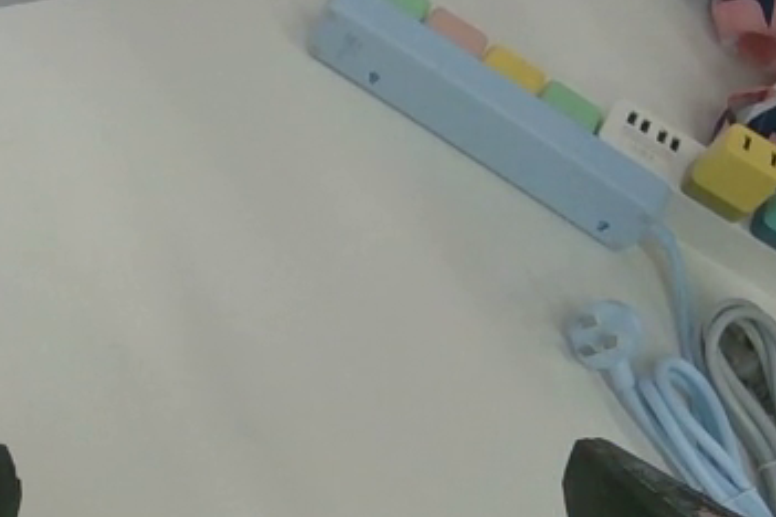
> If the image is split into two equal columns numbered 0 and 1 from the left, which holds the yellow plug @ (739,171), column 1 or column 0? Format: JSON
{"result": "column 1"}
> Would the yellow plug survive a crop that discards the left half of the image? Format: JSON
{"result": "yes"}
